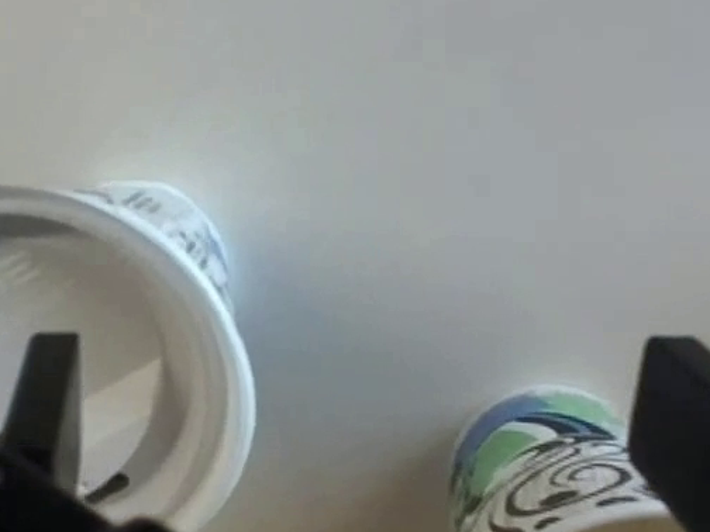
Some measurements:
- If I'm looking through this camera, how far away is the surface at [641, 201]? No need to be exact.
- Roughly 0.32 m.
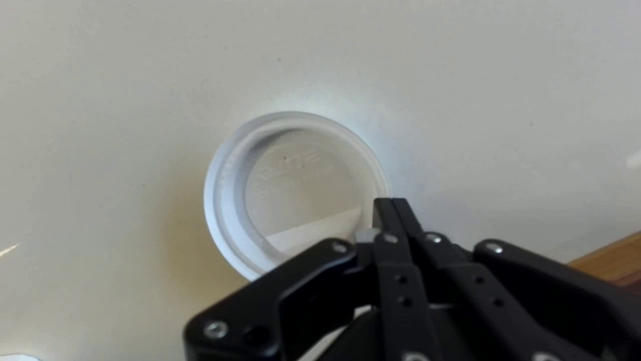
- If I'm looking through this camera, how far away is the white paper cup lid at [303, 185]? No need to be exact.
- Roughly 0.20 m.
